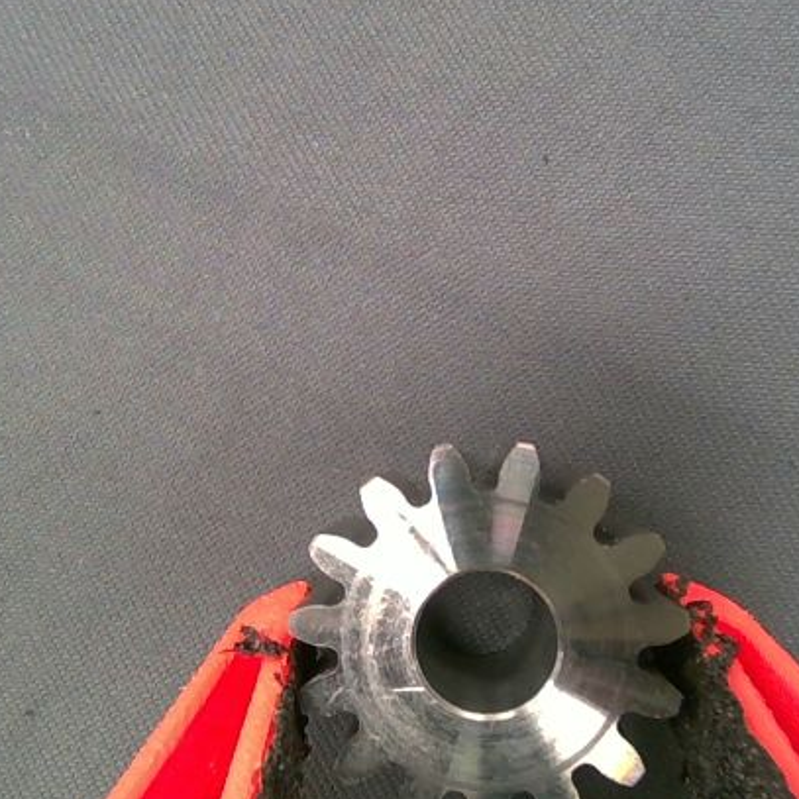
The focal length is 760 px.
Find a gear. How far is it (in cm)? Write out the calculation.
Pixel: (495, 725)
Endpoints: (352, 712), (658, 563)
Span in pixels = √((658 − 352)² + (712 − 563)²) = 340 px
True span ≈ 3.6 cm
Depth = focal length × true span / span in pixels = 760 × 3.6 / 340 = 8.0 cm
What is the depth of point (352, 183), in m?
0.104
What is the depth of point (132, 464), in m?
0.102
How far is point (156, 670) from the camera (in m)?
0.100
